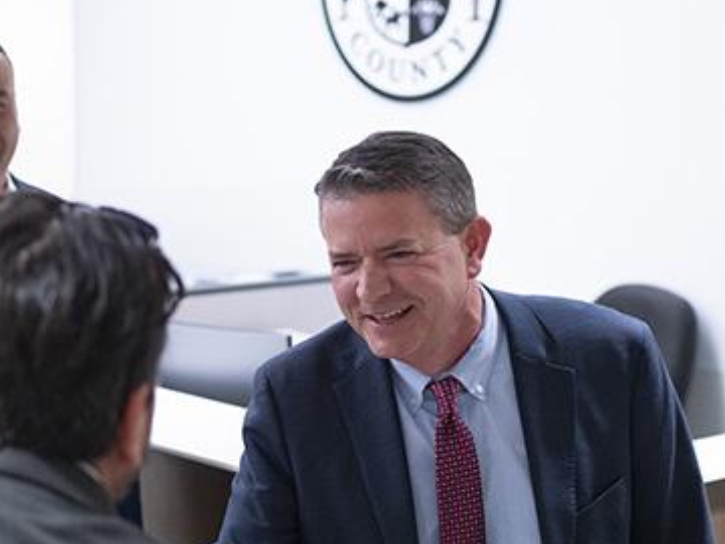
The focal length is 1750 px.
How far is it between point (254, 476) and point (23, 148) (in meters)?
9.51

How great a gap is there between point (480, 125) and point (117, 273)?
479 centimetres

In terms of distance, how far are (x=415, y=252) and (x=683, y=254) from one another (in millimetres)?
3464

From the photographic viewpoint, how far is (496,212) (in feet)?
19.5

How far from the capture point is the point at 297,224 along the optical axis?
6856 millimetres

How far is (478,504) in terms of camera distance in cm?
210

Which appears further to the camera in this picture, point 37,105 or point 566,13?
point 37,105

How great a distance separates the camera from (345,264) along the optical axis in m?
2.04

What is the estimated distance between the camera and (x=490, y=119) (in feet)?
19.5

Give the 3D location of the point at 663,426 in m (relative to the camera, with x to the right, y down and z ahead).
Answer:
(0.38, 0.19, 2.19)

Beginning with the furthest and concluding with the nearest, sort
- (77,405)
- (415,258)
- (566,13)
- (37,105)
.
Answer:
(37,105) > (566,13) > (415,258) > (77,405)

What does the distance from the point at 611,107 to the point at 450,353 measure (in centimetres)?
354

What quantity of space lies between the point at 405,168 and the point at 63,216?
80cm

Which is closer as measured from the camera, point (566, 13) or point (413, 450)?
point (413, 450)

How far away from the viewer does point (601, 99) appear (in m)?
5.58

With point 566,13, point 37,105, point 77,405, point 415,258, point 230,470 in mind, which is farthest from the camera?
point 37,105

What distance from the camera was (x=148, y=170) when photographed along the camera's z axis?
7.61 meters

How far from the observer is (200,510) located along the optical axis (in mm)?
3035

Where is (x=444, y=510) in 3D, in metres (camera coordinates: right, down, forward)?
(0.10, 0.29, 2.09)

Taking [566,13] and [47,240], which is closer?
[47,240]

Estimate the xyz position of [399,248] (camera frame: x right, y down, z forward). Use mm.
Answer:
(43, -26, 2015)

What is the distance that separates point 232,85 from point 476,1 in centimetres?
145

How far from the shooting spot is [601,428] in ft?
7.01
